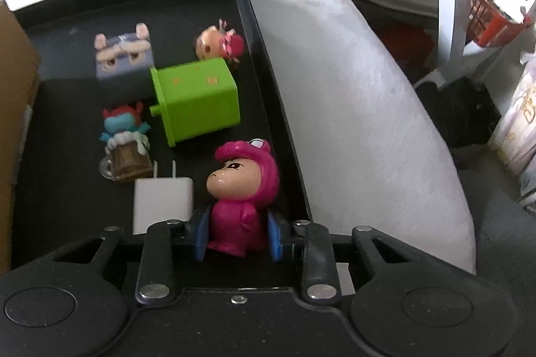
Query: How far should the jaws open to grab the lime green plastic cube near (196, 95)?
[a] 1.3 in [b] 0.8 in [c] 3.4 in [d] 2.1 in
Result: d
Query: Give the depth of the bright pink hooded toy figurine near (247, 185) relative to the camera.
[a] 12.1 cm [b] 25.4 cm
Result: a
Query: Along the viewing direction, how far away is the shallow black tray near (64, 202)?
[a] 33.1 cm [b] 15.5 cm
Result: b
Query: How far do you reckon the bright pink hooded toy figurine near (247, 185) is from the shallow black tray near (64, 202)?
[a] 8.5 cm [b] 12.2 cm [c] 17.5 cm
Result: b
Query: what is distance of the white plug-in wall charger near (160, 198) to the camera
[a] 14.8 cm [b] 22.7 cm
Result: a
